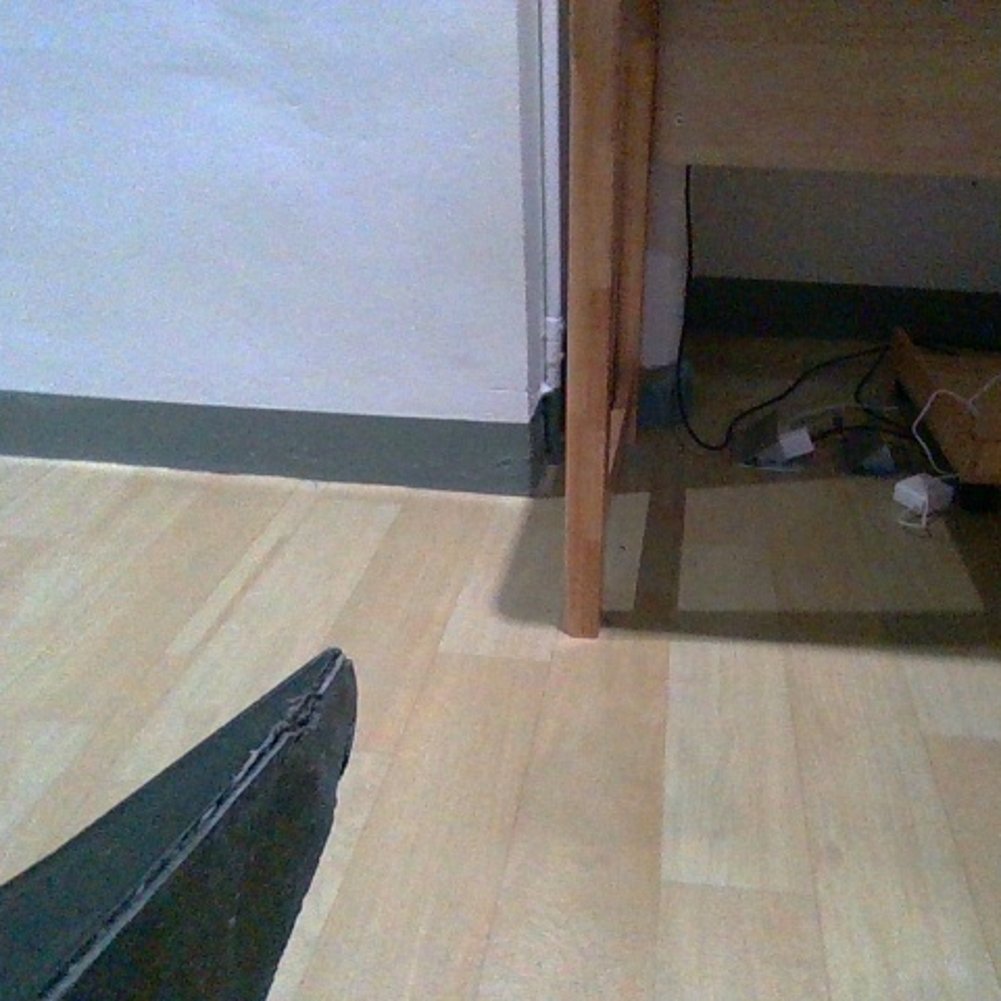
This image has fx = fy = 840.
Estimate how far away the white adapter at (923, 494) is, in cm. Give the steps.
Real size: about 7.3 cm
Edge pixels: (897, 481), (947, 507)
Apparent size = sqrt((947 - 897)^2 + (507 - 481)^2) = 56 px
Distance from the camera = focal length * real size / apparent size = 840 * 7.3 / 56 = 109.5 cm
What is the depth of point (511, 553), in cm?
101.3
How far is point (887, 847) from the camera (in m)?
0.67
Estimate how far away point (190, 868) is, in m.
0.07
